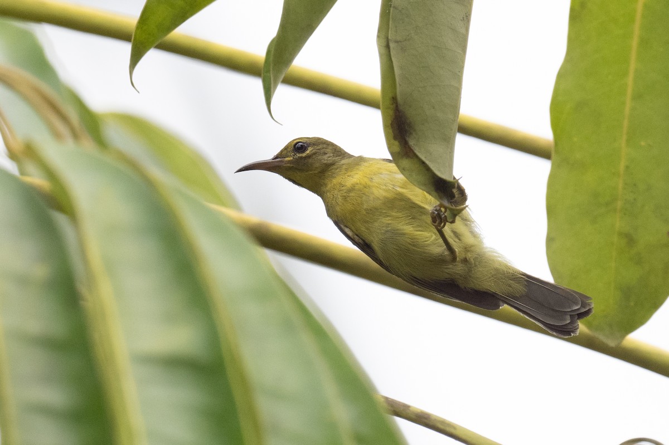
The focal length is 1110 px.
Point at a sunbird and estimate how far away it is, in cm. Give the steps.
Location: (417, 239)
Edges: (281, 151), (578, 330)
Size in pixels = sqrt((578 - 281)^2 + (330 - 151)^2) = 347 px
Real size ≈ 11.7 cm
Distance from the camera = focal length * real size / size in pixels = 1110 * 11.7 / 347 = 37.4 cm
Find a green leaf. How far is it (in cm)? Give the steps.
Location: (166, 156)
Edges: (100, 114), (238, 205)
Size in pixels = sqrt((238 - 100)^2 + (205 - 114)^2) = 165 px
Real size ≈ 5.4 cm
Distance from the camera = focal length * real size / size in pixels = 1110 * 5.4 / 165 = 36.3 cm
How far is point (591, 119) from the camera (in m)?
0.302
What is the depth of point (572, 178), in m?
0.298
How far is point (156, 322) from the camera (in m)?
0.239
